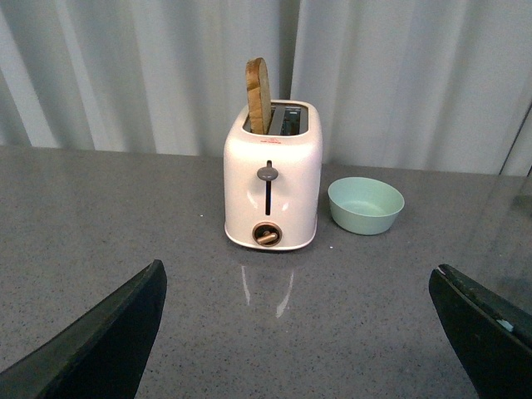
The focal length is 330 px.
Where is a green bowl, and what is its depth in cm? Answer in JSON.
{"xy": [366, 205], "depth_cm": 58.7}
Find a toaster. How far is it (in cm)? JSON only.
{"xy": [272, 169], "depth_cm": 38.0}
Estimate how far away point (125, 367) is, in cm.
7.8
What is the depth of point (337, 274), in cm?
44.3
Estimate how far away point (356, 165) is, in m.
0.747
